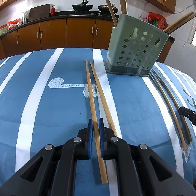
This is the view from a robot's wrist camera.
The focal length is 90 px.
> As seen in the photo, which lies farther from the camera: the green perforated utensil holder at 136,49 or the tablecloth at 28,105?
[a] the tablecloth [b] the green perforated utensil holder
b
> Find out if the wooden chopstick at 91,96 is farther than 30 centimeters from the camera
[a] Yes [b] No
b
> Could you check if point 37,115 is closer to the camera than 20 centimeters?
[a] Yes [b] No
a
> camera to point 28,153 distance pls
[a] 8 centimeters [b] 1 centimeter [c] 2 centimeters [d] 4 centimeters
a
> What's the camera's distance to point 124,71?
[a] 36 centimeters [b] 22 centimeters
b
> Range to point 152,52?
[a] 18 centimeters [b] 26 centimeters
a
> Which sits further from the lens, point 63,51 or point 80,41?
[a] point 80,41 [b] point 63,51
a
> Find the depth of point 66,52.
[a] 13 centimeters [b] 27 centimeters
b
